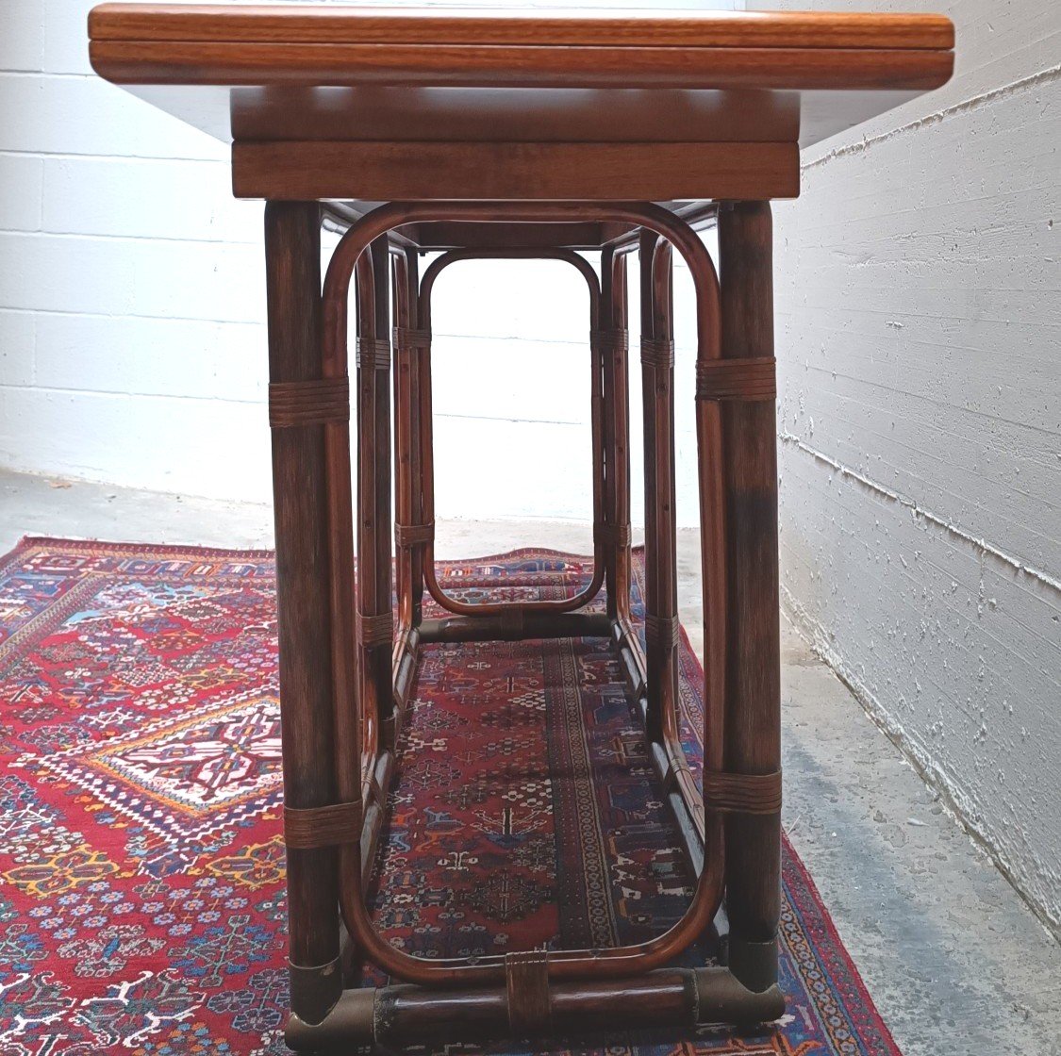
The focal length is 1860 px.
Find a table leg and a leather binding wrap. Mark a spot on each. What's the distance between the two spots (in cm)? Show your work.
Table leg: pixel (304, 602), depth ~ 136.5 cm
Leather binding wrap: pixel (737, 379), depth ~ 136.4 cm
Difference across the image ~ 35.7 cm
Depth difference = 136.5 - 136.4 = 0.1 cm
Straight-line distance = sqrt(difference across the image**2 + depth difference**2) = sqrt(35.7**2 + 0.1**2) = 35.7 cm
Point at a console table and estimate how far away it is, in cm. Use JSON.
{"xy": [565, 197], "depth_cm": 132.6}
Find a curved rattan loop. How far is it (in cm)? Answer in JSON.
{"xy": [710, 588], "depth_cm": 140.2}
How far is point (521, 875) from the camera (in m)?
1.669
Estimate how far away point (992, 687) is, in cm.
173.7
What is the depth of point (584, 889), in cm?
163.9
